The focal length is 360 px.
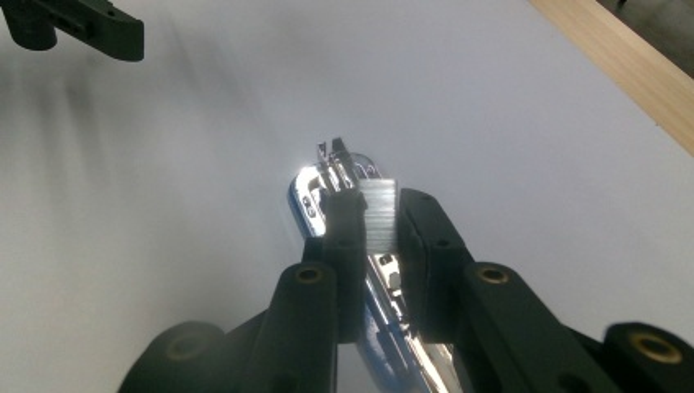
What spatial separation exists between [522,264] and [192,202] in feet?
0.673

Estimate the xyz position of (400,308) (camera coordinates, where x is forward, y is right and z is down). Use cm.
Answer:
(16.5, 2.5, 5.2)

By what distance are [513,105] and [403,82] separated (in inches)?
3.37

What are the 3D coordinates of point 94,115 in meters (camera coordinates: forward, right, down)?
(0.256, -0.183, -0.058)

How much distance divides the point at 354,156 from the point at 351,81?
8.8 cm

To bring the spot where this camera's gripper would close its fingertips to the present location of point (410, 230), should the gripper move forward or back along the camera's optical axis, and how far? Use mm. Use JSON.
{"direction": "back", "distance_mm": 27}

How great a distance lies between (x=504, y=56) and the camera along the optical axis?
299 millimetres

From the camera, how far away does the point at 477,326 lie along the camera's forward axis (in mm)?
61

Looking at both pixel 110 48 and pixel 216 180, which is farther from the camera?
pixel 216 180

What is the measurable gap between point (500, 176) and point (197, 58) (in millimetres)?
251

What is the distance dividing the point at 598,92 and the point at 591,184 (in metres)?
0.092

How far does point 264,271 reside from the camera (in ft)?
0.667

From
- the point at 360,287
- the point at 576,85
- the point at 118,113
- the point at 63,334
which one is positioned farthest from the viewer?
the point at 576,85

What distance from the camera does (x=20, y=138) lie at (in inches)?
9.58

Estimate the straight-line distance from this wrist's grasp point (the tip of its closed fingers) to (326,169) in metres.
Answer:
0.094

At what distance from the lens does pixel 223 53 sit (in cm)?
29.3

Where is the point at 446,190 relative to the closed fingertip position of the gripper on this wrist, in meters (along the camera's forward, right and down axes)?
(0.121, 0.056, -0.010)

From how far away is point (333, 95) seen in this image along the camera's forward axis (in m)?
0.272

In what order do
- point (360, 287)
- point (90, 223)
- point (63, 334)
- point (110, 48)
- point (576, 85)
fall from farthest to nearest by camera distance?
point (576, 85)
point (90, 223)
point (63, 334)
point (110, 48)
point (360, 287)

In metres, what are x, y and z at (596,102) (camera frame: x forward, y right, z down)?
(0.275, 0.195, -0.073)

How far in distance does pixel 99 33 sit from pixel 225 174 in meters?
0.103

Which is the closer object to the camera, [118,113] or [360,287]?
[360,287]

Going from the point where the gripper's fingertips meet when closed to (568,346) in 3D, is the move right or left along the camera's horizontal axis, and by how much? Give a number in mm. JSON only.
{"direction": "right", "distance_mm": 24}

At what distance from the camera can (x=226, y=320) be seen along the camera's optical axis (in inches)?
7.45

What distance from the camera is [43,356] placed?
17.8 centimetres

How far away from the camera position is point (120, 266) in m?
0.202

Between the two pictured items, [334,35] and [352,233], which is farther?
[334,35]
